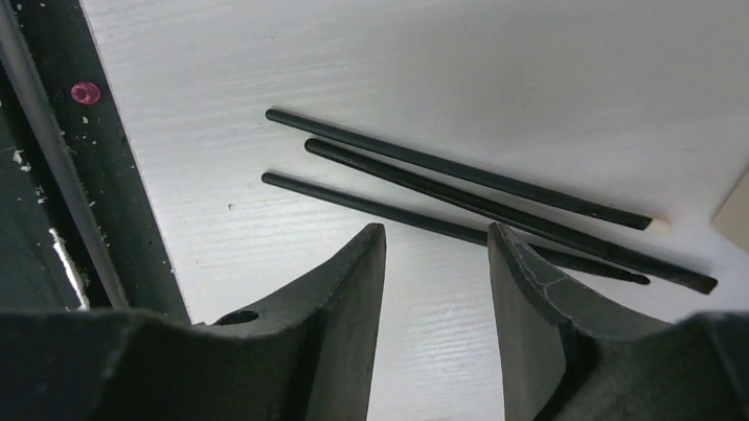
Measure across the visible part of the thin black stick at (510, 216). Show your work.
Physical size: about 17.8 cm
Edge pixels: (304, 144), (713, 288)
Size in the image = sqrt((713 - 304)^2 + (288 - 144)^2) = 434 px
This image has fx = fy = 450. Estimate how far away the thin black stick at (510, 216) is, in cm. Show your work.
Distance = focal length * physical size / size in the image = 450 * 17.8 / 434 = 18.5 cm
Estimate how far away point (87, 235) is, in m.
0.193
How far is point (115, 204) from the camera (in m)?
0.193
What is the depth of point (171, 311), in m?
0.206
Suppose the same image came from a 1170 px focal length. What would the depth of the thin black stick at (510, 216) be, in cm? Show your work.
Distance = focal length * physical size / size in the image = 1170 * 17.8 / 434 = 48.0 cm
